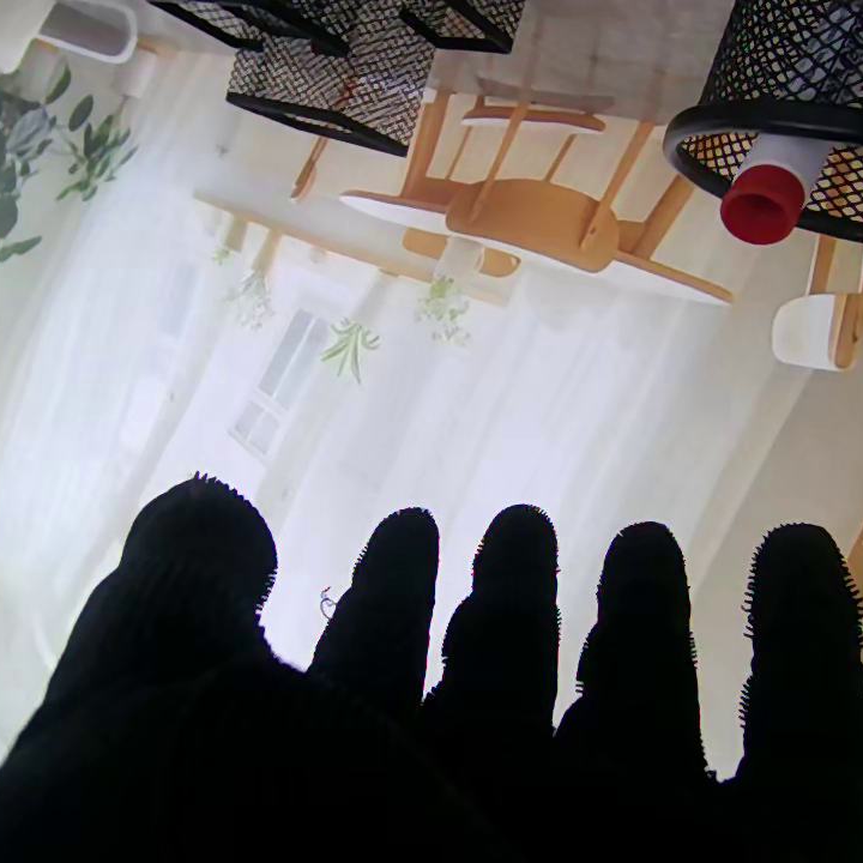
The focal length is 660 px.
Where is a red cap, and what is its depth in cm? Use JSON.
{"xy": [766, 199], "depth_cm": 12.4}
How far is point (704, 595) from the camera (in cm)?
41.3
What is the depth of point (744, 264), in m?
0.437
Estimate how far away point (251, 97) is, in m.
0.353
